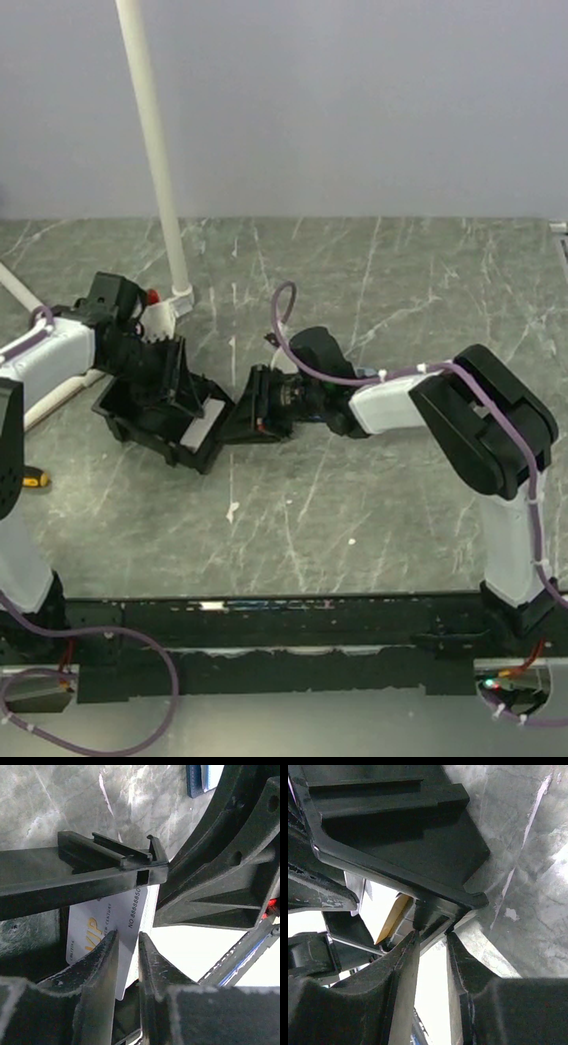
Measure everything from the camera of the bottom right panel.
From where this photo was taken, how far away is pixel [554, 974]? A rough figure will do.
11 cm

Camera-to-pixel [511, 780] range? A rough figure will do.
10 cm

How far is pixel [406, 1031] from where the picture was taken? A rough figure will do.
10 cm

Which is the more faraway one, pixel [368, 927] or pixel [411, 829]?
Pixel [368, 927]

what is distance of pixel [388, 1010] to the camera
A rough figure will do.
7 cm

At what distance from the camera does pixel [510, 956] appear? A rough figure will do.
13 cm

Give me the direct distance from pixel [368, 927] to pixel [388, 1010]. A rough figure will do.
12 cm

